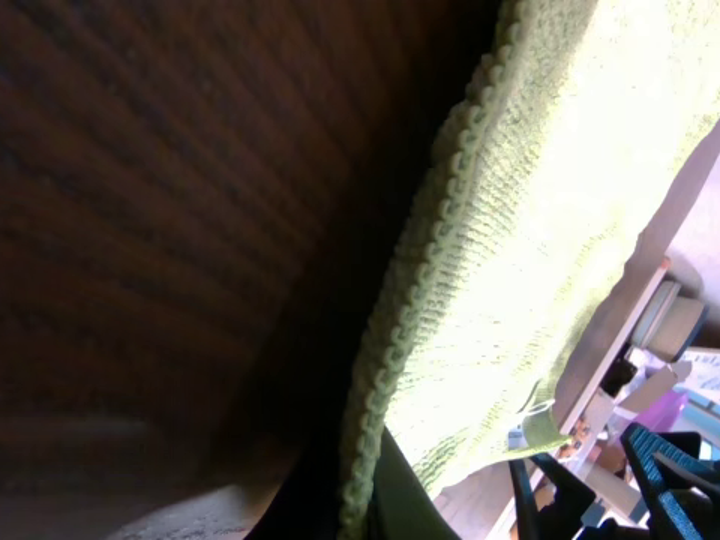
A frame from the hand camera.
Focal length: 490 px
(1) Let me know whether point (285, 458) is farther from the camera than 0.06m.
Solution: yes
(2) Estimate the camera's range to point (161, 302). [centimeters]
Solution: Its depth is about 5.3cm.
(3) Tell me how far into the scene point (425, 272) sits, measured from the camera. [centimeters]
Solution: I'd say 8.5cm.
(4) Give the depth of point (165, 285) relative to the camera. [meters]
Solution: Approximately 0.052m.
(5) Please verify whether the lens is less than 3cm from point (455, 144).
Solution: no
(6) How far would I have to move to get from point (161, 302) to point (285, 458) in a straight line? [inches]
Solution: About 2.1in apart.
